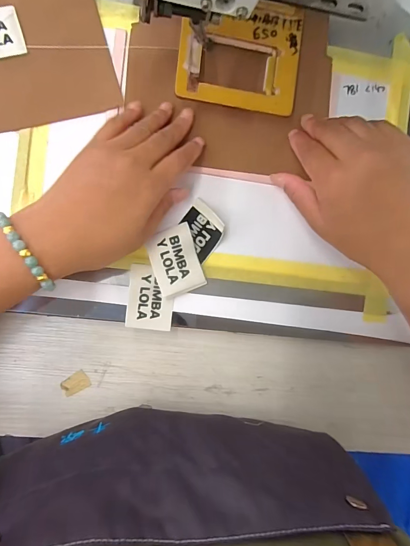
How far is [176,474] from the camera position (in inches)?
8.00

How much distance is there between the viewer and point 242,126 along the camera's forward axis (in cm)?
31.5

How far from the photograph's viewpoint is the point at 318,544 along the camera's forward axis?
0.593ft

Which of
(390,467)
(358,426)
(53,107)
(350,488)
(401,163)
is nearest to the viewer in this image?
(350,488)

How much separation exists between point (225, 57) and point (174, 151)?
0.367ft

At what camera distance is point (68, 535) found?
0.154 m

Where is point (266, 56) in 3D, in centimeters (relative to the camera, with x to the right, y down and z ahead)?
(5.2, -19.1, 30.6)

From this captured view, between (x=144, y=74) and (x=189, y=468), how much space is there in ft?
1.043

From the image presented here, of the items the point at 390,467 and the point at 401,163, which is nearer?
the point at 401,163

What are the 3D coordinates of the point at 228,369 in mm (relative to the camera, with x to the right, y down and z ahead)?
(22, 96, 310)

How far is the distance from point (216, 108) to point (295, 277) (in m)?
0.173

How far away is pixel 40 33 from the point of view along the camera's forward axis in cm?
27.9

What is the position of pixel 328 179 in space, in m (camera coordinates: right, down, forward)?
(0.091, -0.069, 0.256)

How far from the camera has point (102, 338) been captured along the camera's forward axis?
0.955 ft

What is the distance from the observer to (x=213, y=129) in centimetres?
31.0

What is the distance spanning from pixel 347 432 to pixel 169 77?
15.10 inches

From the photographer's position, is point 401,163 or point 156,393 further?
point 156,393

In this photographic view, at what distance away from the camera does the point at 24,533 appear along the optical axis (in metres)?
0.155

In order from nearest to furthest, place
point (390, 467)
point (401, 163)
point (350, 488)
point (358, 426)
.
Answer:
point (350, 488) < point (401, 163) < point (358, 426) < point (390, 467)

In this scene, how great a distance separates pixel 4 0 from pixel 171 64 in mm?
149

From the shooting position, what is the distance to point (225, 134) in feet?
1.027

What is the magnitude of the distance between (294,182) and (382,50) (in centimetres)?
17.9

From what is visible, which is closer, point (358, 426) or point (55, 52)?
point (55, 52)
